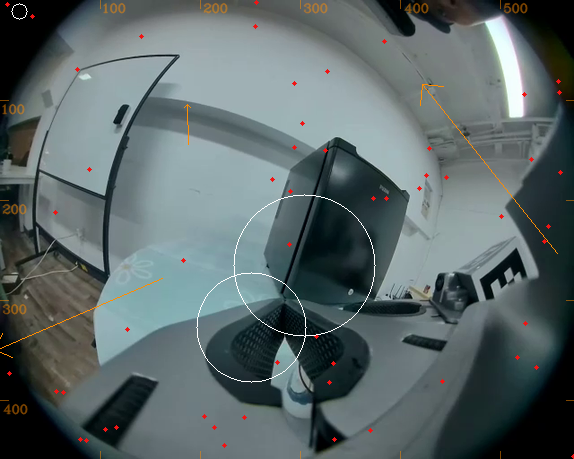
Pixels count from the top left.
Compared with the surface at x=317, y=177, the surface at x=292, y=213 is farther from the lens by 103 millimetres.
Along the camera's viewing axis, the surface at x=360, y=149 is 913 millimetres out.
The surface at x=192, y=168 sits 702 millimetres from the camera.
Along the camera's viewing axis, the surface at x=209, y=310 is 250 millimetres out.
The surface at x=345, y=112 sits 816 millimetres from the camera.
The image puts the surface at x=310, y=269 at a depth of 338 millimetres.
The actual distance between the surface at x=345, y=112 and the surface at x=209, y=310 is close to 1390 millimetres.
